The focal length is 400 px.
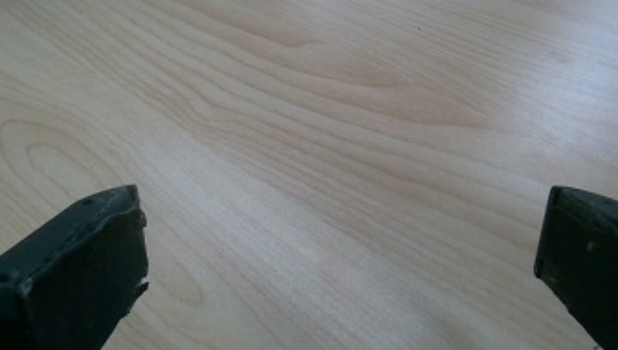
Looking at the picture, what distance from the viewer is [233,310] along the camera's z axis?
124 mm

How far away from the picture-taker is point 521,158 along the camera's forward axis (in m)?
0.160

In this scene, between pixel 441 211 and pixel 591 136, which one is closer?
pixel 441 211

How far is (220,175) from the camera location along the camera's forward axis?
0.155 m

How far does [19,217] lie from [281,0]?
0.549 ft

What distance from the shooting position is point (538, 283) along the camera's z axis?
0.130 m

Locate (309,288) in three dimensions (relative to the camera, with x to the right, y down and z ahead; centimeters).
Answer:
(0.0, 3.7, 12.9)

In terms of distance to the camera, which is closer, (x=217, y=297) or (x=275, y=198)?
(x=217, y=297)

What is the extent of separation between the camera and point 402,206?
0.147 metres

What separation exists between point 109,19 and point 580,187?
24.0cm

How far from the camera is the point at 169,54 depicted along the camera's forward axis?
0.650 ft

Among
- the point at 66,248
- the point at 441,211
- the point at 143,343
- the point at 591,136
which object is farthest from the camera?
the point at 591,136

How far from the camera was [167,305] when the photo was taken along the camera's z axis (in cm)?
12.5

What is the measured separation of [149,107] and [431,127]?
0.406 feet

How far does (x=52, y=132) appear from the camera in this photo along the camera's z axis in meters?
0.167

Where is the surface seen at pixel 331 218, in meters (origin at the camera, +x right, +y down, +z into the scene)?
(0.008, 0.016, 0.143)

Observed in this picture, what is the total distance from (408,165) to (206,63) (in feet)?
0.357

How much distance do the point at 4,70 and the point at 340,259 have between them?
0.185 meters

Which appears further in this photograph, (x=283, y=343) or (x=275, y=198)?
(x=275, y=198)

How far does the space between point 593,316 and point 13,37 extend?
26.5 cm

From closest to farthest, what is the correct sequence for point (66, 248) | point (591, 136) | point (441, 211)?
point (66, 248), point (441, 211), point (591, 136)

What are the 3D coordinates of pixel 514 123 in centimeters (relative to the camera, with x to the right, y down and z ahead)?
(8.8, -2.2, 17.1)

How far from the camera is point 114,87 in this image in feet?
0.603
